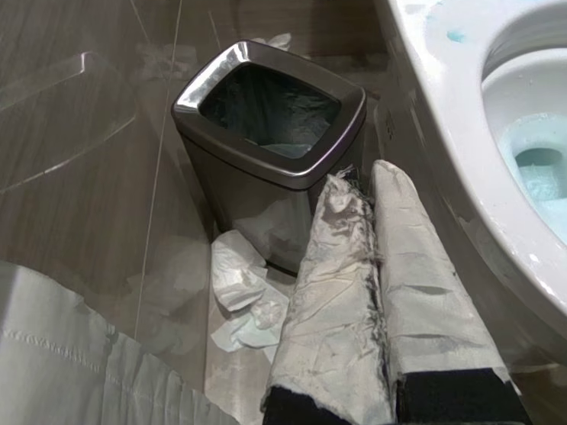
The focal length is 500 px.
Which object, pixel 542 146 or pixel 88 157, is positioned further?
pixel 542 146

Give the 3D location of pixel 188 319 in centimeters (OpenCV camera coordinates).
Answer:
(-13.5, 15.2, 72.4)

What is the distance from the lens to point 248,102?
0.748 m

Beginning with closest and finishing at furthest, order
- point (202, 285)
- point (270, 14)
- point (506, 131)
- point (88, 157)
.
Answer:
1. point (88, 157)
2. point (506, 131)
3. point (202, 285)
4. point (270, 14)

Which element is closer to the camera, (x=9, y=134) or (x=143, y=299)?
(x=9, y=134)

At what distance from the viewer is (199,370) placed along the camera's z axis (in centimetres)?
75.5

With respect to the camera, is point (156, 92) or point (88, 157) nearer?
point (88, 157)

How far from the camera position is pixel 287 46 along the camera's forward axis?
3.596ft

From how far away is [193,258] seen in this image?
0.776 meters

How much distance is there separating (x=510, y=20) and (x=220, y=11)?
2.192ft

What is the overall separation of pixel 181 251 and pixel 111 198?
0.752ft

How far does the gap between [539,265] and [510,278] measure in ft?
0.088

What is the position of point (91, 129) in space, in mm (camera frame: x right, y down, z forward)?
(-175, -76, 468)

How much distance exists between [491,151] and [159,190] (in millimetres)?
406

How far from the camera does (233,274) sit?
835 millimetres

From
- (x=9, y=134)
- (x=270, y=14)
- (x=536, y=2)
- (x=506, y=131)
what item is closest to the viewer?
(x=9, y=134)

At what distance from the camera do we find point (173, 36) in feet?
2.496

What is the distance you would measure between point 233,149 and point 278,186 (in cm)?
7.1

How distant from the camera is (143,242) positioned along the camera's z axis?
0.579 m

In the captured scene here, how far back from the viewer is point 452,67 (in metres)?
0.486

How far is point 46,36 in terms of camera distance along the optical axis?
15.79 inches

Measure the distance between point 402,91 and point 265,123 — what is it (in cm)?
29.6

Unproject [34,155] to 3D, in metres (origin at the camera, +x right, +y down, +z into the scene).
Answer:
(-0.181, -0.042, 0.375)
